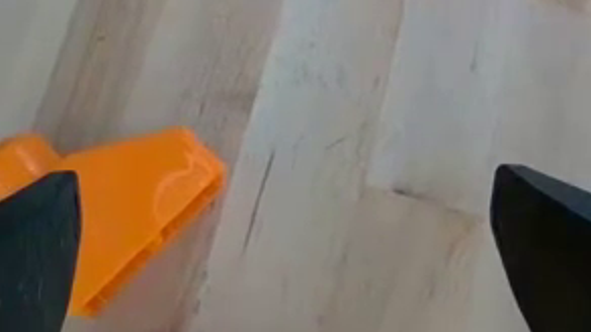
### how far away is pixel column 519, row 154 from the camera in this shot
around 9.9 inches

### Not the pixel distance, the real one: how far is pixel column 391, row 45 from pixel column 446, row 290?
around 3.6 inches

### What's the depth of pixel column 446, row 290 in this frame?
around 9.3 inches

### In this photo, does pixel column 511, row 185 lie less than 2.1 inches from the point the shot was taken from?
no

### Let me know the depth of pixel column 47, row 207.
around 3.5 inches

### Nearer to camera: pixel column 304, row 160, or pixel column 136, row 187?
pixel column 136, row 187

